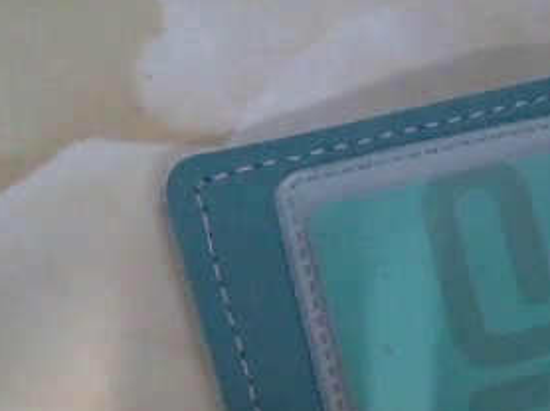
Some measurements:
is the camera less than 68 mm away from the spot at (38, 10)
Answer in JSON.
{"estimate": false}
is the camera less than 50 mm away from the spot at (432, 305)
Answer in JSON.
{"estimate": false}
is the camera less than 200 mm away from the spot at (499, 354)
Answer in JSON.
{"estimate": true}
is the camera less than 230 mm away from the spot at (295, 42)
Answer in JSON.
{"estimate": true}
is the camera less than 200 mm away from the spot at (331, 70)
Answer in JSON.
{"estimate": true}
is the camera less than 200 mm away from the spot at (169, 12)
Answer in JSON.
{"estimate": true}
